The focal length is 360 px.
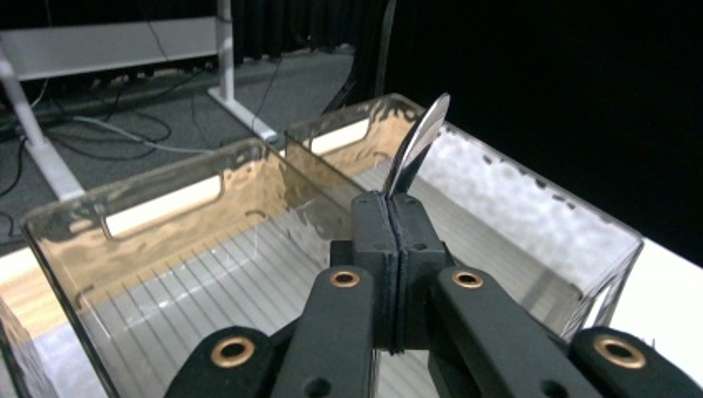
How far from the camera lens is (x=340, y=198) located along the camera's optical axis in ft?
0.834

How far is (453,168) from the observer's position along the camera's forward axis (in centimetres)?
37.6

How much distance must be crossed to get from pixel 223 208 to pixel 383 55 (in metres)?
1.163

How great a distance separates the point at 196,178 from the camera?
0.262 metres

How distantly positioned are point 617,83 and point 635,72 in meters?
0.033

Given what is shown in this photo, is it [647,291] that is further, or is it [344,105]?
[344,105]

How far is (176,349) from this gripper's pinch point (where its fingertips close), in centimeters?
18.8

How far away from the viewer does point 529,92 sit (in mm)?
840

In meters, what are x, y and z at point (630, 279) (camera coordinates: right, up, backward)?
(0.273, -0.079, -0.349)

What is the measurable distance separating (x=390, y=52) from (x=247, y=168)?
116.1 centimetres

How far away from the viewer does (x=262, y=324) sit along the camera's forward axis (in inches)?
9.80

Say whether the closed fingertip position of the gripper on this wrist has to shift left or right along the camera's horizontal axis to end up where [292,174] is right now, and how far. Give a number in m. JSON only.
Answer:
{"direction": "left", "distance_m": 0.055}

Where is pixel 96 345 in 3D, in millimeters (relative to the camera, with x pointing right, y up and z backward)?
(-156, -90, -219)

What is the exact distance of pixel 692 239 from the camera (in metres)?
0.619

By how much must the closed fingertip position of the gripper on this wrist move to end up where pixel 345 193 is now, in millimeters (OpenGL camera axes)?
(-14, 12, -143)

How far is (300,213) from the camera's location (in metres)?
0.291

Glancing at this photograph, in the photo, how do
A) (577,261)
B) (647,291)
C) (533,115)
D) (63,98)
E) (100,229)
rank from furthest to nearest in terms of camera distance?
(63,98), (533,115), (647,291), (577,261), (100,229)

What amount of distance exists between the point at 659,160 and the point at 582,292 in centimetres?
49.1

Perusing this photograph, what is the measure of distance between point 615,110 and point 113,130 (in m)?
1.640

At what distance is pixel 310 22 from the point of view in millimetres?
2304

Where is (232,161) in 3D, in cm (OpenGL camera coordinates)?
(-9.2, 2.9, -27.8)

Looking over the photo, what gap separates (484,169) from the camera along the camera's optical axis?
351mm

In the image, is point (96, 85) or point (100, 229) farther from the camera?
point (96, 85)

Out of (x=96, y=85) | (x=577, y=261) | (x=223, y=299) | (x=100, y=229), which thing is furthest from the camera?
(x=96, y=85)

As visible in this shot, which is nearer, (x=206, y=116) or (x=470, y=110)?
(x=470, y=110)

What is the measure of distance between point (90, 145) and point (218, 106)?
55.3 centimetres

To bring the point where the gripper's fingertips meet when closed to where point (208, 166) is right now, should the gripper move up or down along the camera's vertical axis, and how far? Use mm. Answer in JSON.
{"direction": "up", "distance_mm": 31}
